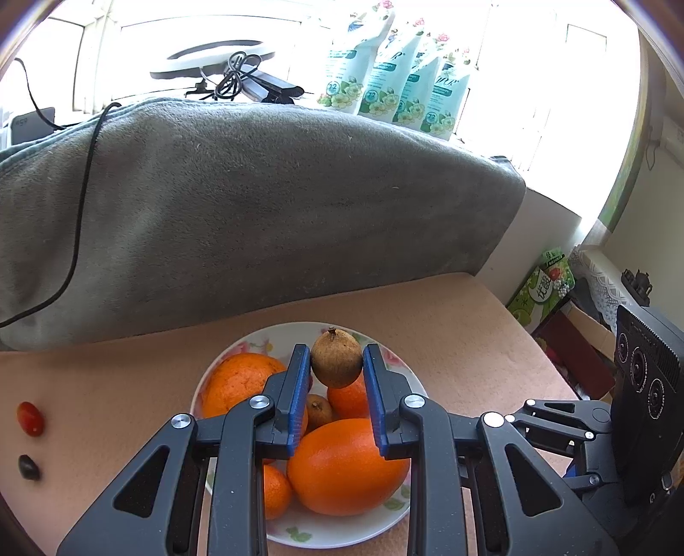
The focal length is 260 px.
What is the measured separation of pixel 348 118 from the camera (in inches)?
6.70

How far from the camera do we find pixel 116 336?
165 mm

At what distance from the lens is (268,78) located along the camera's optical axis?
0.18 meters

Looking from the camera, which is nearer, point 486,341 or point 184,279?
point 184,279

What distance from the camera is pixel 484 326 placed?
1.025 ft

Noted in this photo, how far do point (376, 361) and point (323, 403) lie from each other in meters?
0.10

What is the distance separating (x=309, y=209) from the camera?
0.19 m

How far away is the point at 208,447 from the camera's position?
6.4 centimetres

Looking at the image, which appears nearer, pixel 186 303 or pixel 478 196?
pixel 186 303

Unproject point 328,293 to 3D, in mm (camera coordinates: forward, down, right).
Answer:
(274, 9, -10)

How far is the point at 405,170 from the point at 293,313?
0.17 metres

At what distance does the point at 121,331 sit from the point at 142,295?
0.183 ft

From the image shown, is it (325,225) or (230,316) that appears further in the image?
(230,316)

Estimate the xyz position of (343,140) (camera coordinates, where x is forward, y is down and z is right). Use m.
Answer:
(0.166, -0.101, 0.005)

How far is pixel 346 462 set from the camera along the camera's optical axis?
4.56 inches

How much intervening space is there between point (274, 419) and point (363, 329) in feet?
0.64

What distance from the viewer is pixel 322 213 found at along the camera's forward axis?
0.641 ft

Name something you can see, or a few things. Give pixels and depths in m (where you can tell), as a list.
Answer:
- tan cloth (107, 385)
- small black nut (29, 466)
- red cherry tomato (30, 418)
- small brown fruit (337, 358): 0.115 m
- flowered plate (274, 338): 0.211 m
